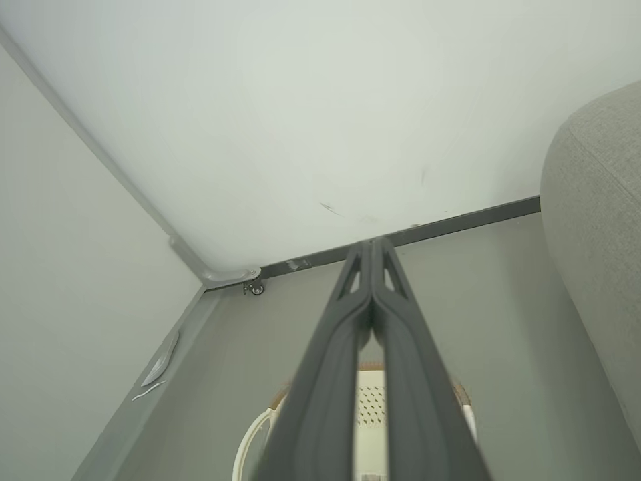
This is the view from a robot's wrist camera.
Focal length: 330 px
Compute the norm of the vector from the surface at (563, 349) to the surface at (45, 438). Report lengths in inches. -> Around 37.8 inches, point to point.
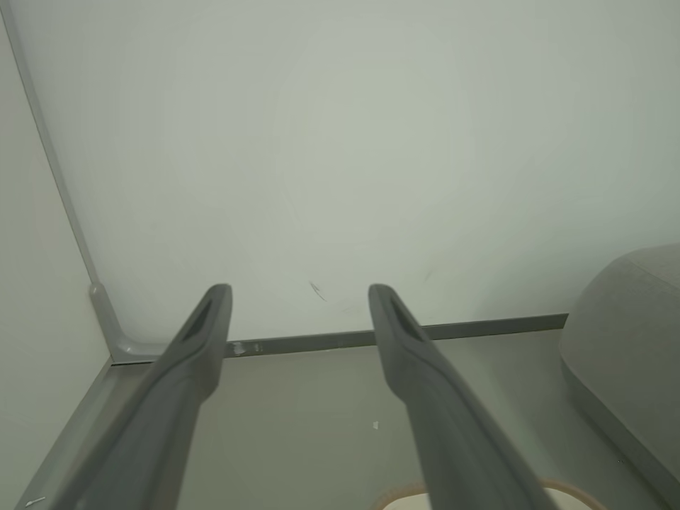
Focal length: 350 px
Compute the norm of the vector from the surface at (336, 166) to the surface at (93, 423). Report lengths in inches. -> Around 27.8 inches, point to point.
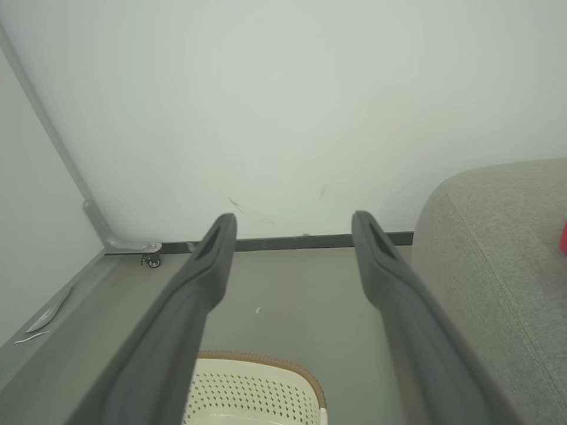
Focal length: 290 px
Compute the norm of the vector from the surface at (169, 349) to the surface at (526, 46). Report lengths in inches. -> Around 29.6 inches, point to point.
